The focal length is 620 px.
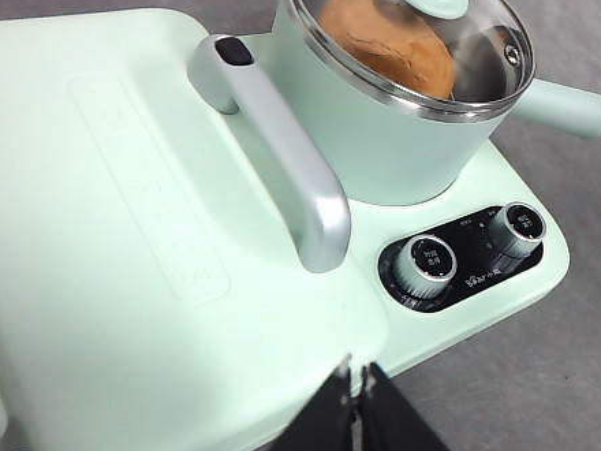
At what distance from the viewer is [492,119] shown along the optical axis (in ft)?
1.138

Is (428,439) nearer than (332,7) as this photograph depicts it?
Yes

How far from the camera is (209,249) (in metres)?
0.298

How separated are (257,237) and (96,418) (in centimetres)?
10.9

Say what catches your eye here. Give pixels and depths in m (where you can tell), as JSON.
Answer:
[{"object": "flat mint-green griddle cover", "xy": [89, 222], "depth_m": 0.295}, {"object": "glass lid", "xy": [491, 22]}, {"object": "mint-green small steamer", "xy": [374, 133], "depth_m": 0.340}, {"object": "orange-brown potatoes", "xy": [388, 44], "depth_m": 0.360}]

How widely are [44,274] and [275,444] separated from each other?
213 mm

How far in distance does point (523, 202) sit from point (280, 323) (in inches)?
8.06

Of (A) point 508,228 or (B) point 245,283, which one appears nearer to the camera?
(B) point 245,283

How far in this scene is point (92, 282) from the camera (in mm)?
277

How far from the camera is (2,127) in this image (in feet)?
1.031

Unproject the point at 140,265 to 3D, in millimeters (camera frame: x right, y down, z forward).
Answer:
(-72, 18, 286)

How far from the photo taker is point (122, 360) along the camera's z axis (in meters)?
0.260

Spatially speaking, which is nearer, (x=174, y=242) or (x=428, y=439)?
(x=428, y=439)

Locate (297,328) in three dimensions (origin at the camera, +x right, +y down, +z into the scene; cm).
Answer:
(-0.2, 4.7, 28.5)

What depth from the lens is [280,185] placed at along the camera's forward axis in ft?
1.063

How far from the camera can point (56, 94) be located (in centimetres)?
33.7

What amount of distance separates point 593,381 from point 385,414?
15.36 inches

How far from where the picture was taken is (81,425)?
244mm
